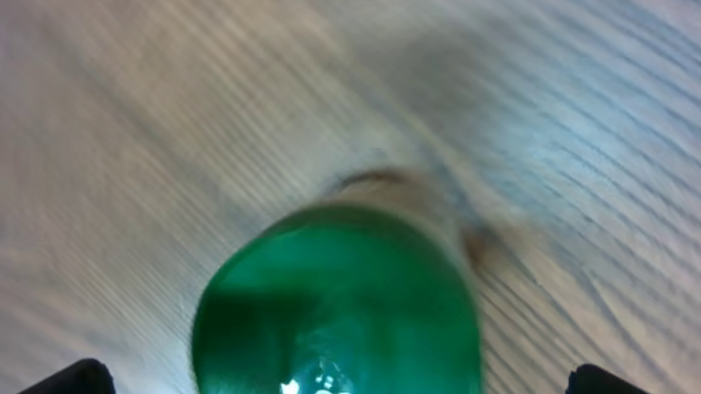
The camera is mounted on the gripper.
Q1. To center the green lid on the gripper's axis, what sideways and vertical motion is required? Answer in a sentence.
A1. For the TCP to aim directly at the green lid, the required in-plane correction is 0.2 cm to the left and 0.9 cm up.

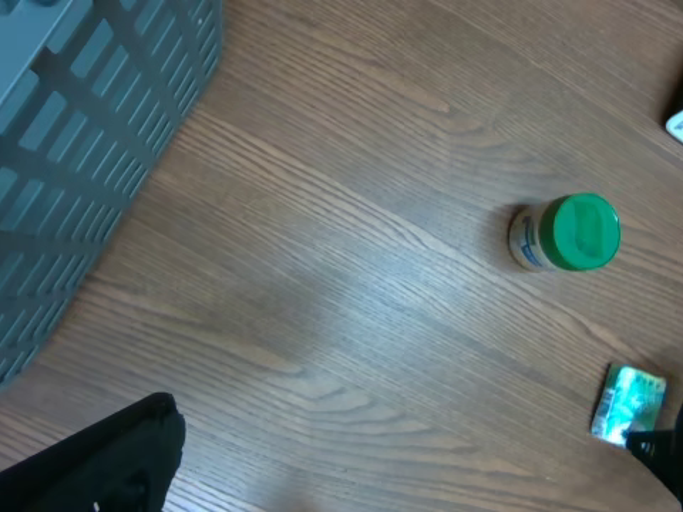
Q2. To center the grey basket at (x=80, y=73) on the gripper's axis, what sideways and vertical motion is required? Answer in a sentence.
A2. For the TCP to aim directly at the grey basket, the required in-plane correction is 13.5 cm to the left and 5.7 cm up.

